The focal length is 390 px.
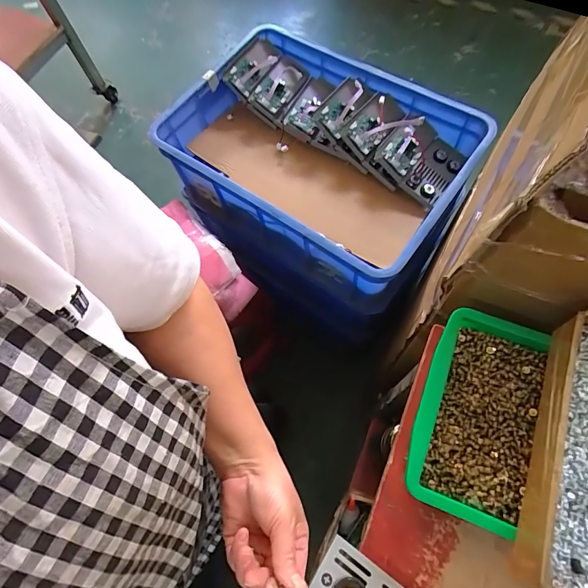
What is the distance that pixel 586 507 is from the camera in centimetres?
29.0

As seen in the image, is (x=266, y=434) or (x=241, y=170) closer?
(x=266, y=434)

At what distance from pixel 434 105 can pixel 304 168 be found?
30.6 centimetres

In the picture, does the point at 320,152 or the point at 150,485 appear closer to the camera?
the point at 150,485

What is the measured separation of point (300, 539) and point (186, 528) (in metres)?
0.113

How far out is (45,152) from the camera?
0.581ft

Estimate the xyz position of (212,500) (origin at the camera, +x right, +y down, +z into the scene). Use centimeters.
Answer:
(-9.0, 22.8, 42.4)

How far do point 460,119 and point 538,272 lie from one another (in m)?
0.585

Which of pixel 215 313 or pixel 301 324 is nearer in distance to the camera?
pixel 215 313

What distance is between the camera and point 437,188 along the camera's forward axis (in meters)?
0.807

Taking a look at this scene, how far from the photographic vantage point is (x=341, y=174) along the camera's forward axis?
0.868 m

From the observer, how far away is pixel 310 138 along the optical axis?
887 mm

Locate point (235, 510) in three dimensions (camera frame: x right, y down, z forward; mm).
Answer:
(-50, 186, 330)

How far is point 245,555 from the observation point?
301mm

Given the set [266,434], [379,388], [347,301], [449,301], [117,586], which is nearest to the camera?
[117,586]

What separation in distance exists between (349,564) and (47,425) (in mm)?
308

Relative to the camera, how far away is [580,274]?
32.2cm

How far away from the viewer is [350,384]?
1.092 m

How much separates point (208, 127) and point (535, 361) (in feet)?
2.873

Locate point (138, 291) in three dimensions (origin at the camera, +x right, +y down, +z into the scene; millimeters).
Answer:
(-100, -2, 247)

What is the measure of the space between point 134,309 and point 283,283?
0.792 meters

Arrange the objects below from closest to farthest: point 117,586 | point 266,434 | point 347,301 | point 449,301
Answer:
point 117,586 → point 266,434 → point 449,301 → point 347,301

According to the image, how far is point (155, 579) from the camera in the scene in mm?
254
